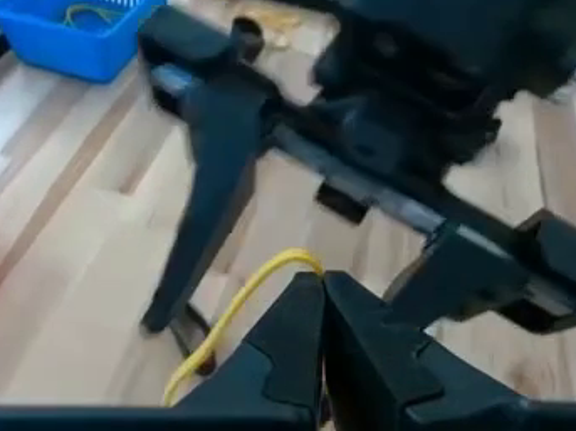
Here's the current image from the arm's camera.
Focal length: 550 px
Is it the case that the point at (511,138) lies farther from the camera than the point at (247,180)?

Yep

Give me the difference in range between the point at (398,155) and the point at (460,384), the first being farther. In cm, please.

11.7

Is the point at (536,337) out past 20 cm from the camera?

Yep

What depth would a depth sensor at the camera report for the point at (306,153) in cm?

19.3

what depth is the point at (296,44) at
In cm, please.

56.4

